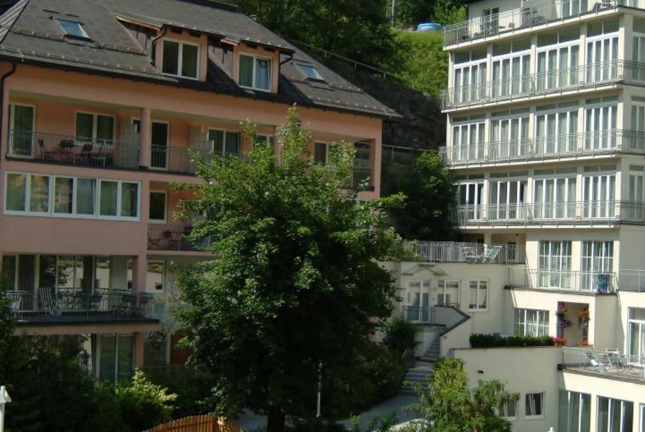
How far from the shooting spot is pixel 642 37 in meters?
43.1

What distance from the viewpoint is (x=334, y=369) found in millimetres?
29342

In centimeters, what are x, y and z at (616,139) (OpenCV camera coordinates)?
(1152, -301, 4285)

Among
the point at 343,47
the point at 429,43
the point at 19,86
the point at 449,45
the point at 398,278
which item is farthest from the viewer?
the point at 429,43

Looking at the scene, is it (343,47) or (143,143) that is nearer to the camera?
(143,143)

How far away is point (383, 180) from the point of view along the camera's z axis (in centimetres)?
5434

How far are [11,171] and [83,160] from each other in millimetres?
2339

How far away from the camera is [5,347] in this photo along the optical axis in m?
28.8

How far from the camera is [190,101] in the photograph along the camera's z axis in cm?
3921

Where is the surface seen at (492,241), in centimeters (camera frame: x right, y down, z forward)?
(776, 119, 5042)

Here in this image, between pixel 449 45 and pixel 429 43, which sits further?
pixel 429 43

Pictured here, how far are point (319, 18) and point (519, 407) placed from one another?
102 feet

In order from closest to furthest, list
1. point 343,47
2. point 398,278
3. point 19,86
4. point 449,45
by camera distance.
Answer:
point 19,86, point 398,278, point 449,45, point 343,47

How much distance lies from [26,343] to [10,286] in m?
6.63

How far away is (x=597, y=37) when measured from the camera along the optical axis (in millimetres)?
44657

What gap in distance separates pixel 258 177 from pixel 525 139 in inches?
863

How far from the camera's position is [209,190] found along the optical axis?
29.8 meters

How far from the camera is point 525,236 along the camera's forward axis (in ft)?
158

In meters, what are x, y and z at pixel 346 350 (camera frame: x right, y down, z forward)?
(0.65, 3.52, 29.47)

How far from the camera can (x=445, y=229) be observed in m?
51.3

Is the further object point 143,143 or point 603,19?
point 603,19

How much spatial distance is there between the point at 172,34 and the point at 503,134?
17.6 metres

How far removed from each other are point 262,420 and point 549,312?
14371mm
